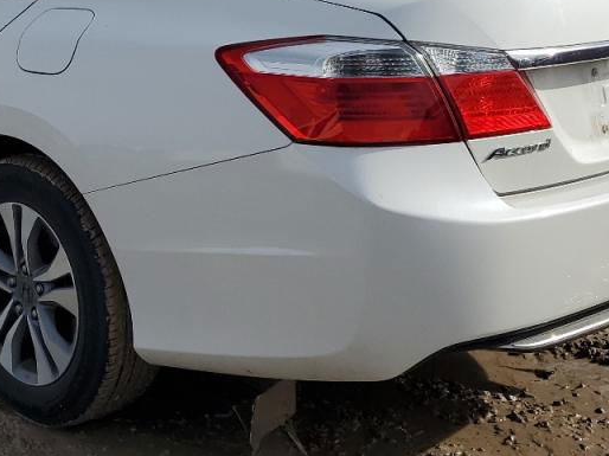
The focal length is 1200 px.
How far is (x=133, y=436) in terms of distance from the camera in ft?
10.4

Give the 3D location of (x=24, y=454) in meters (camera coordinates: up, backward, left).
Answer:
(-0.58, -3.05, 0.72)

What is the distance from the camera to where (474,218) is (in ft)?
8.30

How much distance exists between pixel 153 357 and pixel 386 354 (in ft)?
1.89

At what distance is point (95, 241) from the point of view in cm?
285

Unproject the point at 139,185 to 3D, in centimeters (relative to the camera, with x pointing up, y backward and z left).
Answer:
(10, -270, 37)

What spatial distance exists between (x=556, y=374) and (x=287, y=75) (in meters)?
1.57

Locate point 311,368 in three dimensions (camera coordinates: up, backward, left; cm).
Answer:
(-30, -263, -1)

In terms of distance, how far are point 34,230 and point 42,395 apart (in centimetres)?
43

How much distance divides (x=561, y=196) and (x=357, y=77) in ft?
1.80

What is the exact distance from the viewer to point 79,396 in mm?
3014

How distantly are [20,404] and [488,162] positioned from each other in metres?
1.42

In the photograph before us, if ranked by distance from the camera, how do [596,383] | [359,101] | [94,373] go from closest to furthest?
[359,101]
[94,373]
[596,383]

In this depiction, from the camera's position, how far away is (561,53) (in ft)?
8.84

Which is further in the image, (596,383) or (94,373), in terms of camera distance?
(596,383)

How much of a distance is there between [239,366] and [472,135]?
2.37ft

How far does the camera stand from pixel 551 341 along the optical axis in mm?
2750

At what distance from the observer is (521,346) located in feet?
8.90

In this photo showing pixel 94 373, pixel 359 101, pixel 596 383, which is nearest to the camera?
pixel 359 101

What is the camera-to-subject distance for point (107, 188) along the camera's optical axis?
9.05 ft

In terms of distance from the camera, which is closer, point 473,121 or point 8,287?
point 473,121

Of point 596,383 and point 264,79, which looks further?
point 596,383

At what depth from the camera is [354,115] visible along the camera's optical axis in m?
2.48
